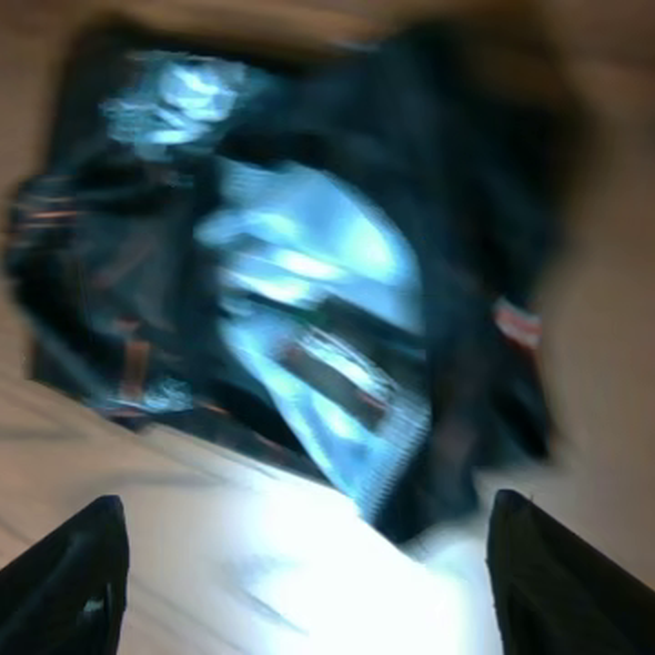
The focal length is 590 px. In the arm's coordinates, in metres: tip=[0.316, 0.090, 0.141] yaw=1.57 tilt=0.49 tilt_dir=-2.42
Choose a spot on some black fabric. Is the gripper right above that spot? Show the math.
Black fabric: pixel (379, 117)
Going straight down, the gripper lands at: (416, 405)
Gap right in the picture ≈ -0.011 m
Gap up in the picture ≈ 0.095 m
Picture right, in the arm's axes = (cos(yaw), sin(yaw)) = (cos(1.57), sin(1.57)) = (0.001, 1.000)
Picture up, in the arm's axes = (-sin(yaw), cos(yaw)) = (-1.000, 0.001)
Move = gap right · picture right + gap up · picture up = -0.011 · (0.001, 1.000) + 0.095 · (-1.000, 0.001) = (-0.095, -0.011) m
Target = tip + move = (0.316, 0.090) + (-0.095, -0.011) = (0.221, 0.079) m
Distance to move = √((-0.095)² + (-0.011)²) = 0.096 m
Lined up (within 0.02 m)? 0.096 ≥ 0.02, so no
